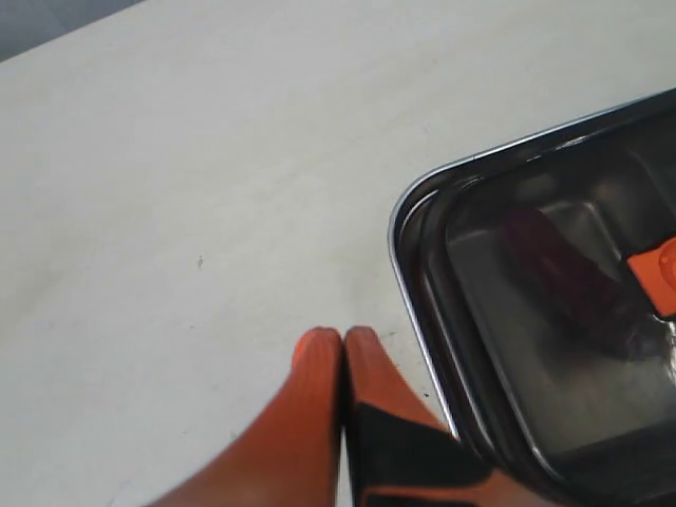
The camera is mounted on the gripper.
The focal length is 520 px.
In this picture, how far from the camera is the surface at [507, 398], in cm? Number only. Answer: 25.4
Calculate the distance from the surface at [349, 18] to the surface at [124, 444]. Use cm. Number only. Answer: 30.4
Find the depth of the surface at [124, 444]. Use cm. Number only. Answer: 27.4
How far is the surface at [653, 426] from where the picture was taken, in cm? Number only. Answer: 24.1
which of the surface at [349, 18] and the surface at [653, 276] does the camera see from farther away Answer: surface at [349, 18]
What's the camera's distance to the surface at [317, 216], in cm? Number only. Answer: 31.1
